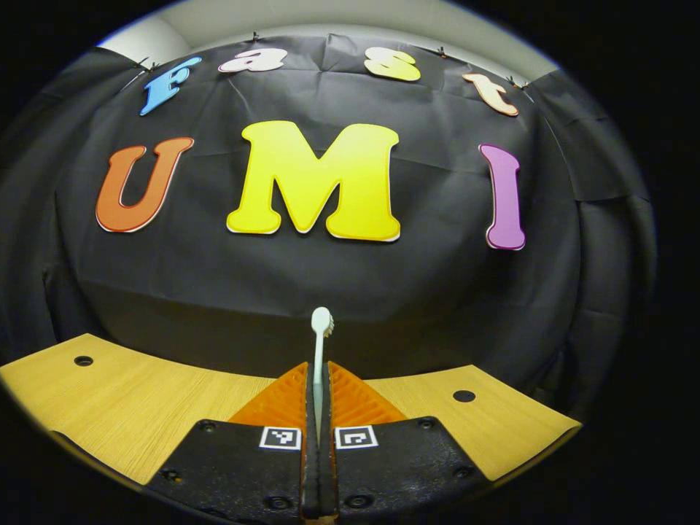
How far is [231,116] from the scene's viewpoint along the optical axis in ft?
1.340

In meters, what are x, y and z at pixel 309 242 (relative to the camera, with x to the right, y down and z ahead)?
(-0.075, -0.043, 0.432)

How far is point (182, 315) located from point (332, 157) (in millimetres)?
478

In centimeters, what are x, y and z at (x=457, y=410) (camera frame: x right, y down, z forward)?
(21.0, 30.2, 31.3)

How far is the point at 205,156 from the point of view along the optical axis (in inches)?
15.44

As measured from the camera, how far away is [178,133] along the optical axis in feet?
1.230

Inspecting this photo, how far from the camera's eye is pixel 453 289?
476 mm

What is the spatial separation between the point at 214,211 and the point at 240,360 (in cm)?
34.0

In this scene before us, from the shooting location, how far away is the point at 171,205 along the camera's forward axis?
36.8 centimetres

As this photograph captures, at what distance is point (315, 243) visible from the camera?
43.4 centimetres

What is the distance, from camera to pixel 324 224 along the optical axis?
1.443 feet

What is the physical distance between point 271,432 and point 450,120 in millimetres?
810

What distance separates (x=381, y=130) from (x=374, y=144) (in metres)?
0.060

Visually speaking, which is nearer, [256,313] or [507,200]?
[256,313]

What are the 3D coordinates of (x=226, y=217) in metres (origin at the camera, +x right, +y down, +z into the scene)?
(-0.235, -0.101, 0.398)

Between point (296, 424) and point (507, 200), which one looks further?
point (507, 200)

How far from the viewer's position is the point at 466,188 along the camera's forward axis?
49.7cm

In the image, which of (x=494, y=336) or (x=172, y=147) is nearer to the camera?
(x=172, y=147)

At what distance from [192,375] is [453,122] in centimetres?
99.2

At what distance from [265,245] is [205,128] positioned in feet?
1.251

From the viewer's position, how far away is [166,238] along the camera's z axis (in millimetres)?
361
